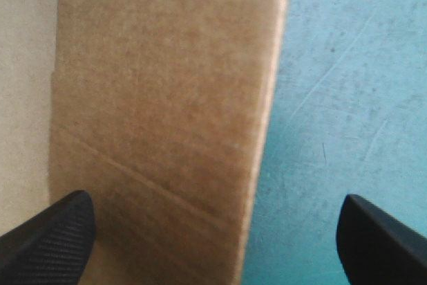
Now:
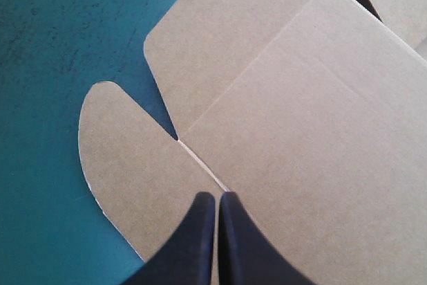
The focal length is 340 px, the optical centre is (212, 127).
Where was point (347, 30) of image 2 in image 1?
out of view
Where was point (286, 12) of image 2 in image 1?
out of view
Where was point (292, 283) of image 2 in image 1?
on the gripper
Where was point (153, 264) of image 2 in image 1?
on the gripper
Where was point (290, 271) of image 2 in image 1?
on the gripper
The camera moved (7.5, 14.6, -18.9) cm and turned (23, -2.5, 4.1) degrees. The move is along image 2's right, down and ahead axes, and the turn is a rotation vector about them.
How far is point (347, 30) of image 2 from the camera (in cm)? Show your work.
Match in image 1: out of view, so can't triangulate
Depth by eye ≈ 26.8 cm
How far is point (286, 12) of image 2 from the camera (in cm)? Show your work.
Match in image 1: out of view, so can't triangulate
Depth by eye ≈ 28.3 cm
